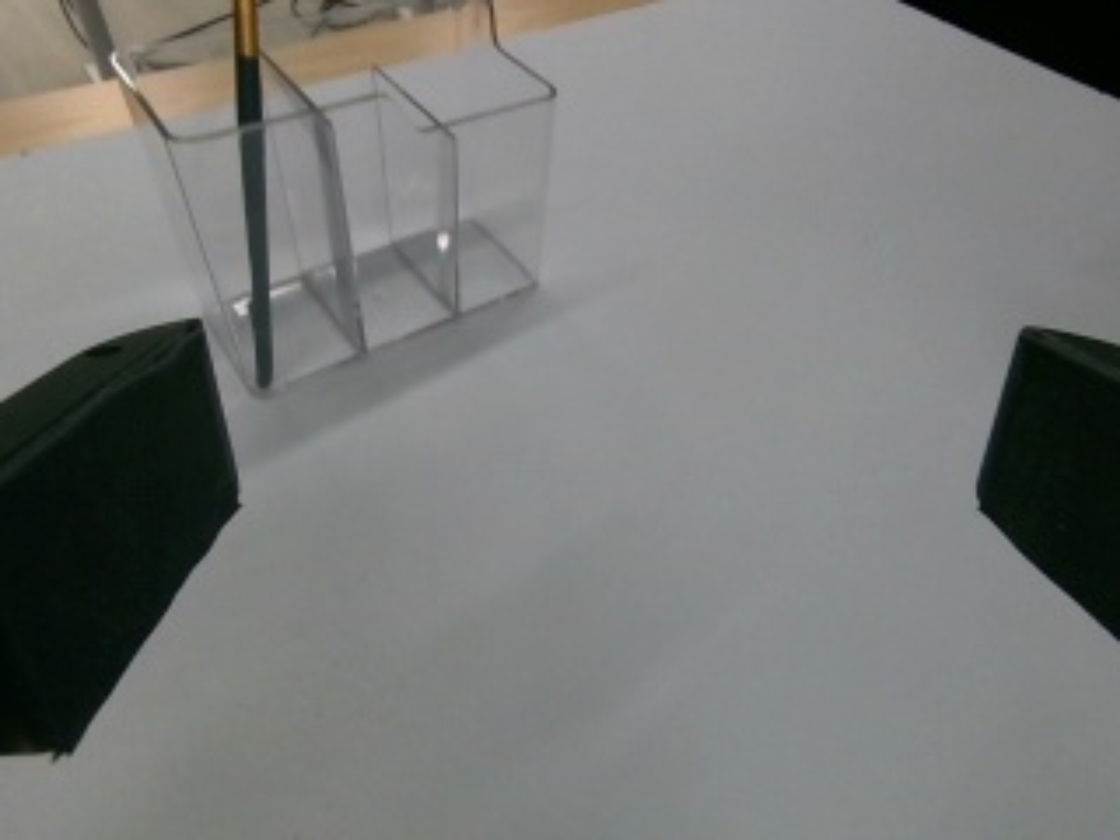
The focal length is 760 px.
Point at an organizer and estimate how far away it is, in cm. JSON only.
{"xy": [400, 148], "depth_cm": 23.6}
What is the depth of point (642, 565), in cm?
24.1
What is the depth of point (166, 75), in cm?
23.6
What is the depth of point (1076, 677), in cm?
22.7
